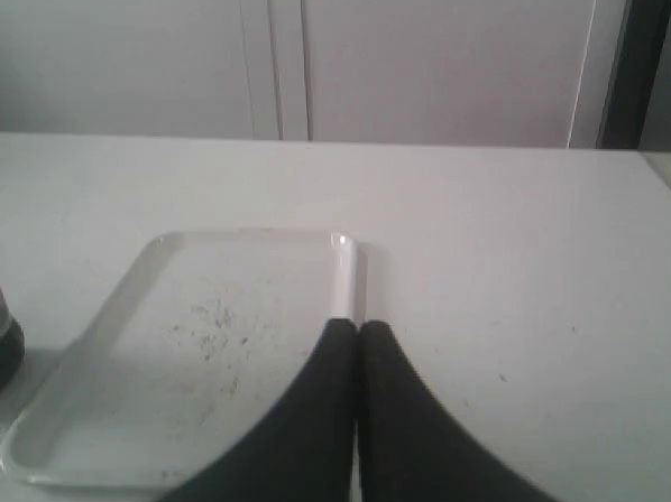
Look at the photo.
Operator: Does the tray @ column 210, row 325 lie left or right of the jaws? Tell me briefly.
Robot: Left, judging by the image.
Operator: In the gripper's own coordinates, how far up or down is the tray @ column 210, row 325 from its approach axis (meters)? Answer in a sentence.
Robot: It's 0.153 meters down in the gripper's frame.
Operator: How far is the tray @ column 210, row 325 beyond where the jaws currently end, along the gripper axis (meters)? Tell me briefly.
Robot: Roughly 0.264 meters ahead of the tips.
